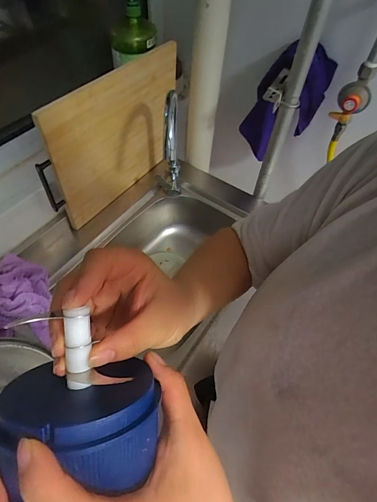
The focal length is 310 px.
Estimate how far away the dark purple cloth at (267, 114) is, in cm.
75.5
